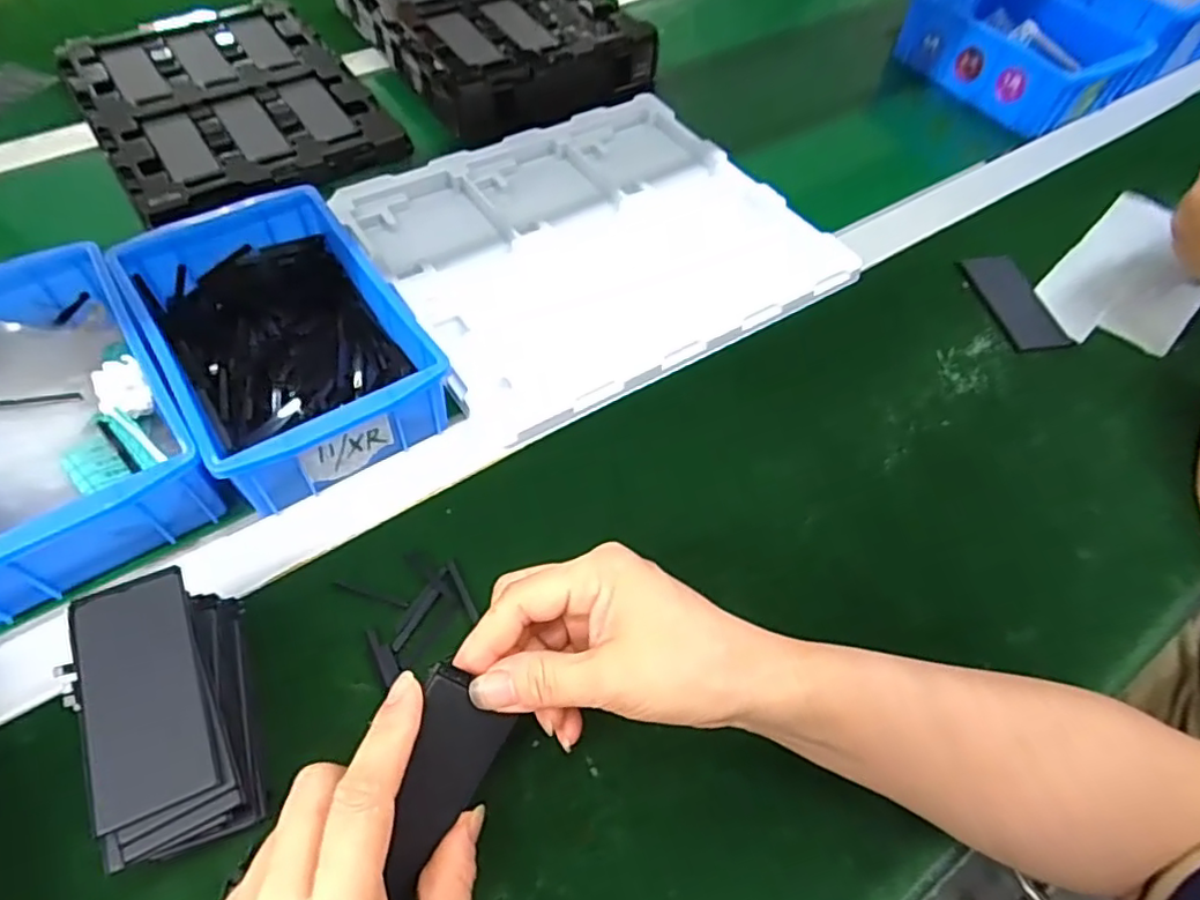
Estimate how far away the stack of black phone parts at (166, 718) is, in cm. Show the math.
Edges: (143, 576), (189, 849)
Real size ≈ 12.1 cm
Size in pixels = sqrt((189 - 143)^2 + (849 - 576)^2) = 277 px
Focal length ≈ 680 px
Distance from the camera = focal length * real size / size in pixels = 680 * 12.1 / 277 = 29.7 cm
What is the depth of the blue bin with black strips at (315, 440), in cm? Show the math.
Edges: (224, 208), (354, 473)
Real size ≈ 18.2 cm
Size in pixels = sqrt((354 - 224)^2 + (473 - 208)^2) = 295 px
Distance from the camera = focal length * real size / size in pixels = 680 * 18.2 / 295 = 42.0 cm
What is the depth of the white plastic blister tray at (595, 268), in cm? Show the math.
Edges: (473, 419), (837, 237)
Real size ≈ 31.9 cm
Size in pixels = sqrt((837 - 473)^2 + (419 - 237)^2) = 407 px
Distance from the camera = focal length * real size / size in pixels = 680 * 31.9 / 407 = 53.3 cm
